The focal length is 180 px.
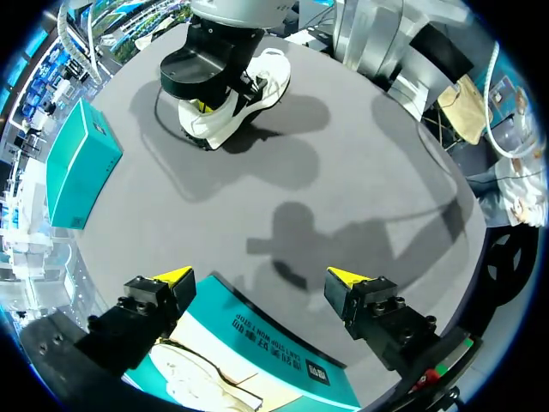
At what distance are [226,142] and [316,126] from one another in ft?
0.618

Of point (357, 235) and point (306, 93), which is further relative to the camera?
point (306, 93)

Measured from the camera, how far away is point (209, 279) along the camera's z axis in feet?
0.942

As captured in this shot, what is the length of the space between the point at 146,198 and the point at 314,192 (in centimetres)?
35.9

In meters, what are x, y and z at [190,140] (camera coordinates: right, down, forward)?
(-0.173, -0.144, 0.355)

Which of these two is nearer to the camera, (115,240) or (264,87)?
(264,87)

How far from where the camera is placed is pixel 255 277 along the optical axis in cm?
30.5

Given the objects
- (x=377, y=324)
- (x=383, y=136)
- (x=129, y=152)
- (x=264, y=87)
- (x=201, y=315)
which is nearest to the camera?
(x=377, y=324)

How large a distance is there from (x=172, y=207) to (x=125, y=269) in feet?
0.707

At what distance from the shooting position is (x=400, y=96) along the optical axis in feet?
1.916

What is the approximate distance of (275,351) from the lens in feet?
0.686

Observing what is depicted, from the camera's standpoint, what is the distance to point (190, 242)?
321 millimetres

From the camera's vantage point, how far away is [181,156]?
1.150 ft

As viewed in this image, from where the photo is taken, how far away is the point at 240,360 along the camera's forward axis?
0.156 metres

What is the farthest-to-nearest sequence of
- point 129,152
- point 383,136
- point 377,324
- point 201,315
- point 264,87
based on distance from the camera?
point 129,152
point 383,136
point 264,87
point 201,315
point 377,324

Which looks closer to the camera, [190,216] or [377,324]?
[377,324]

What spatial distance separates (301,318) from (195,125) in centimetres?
39.5

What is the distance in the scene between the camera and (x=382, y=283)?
0.069 m

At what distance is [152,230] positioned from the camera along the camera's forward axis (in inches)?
12.97

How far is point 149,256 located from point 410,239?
56.0cm

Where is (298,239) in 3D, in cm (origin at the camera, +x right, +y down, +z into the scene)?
(5.0, 5.9, 31.1)

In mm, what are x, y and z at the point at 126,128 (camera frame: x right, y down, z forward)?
(-432, -234, 384)

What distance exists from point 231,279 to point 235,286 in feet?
0.049
